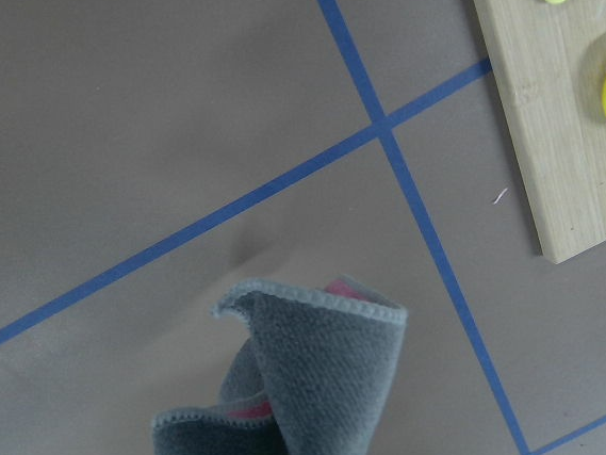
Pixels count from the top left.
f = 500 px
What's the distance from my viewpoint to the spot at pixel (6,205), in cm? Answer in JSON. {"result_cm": 32}
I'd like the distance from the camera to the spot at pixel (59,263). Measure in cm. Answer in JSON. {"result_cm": 34}
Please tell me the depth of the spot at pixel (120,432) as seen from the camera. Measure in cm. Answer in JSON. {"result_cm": 40}
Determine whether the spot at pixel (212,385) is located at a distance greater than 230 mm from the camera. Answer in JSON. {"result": true}
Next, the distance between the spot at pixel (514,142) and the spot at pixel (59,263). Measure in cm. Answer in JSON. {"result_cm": 33}
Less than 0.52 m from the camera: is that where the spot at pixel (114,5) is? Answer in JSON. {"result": true}
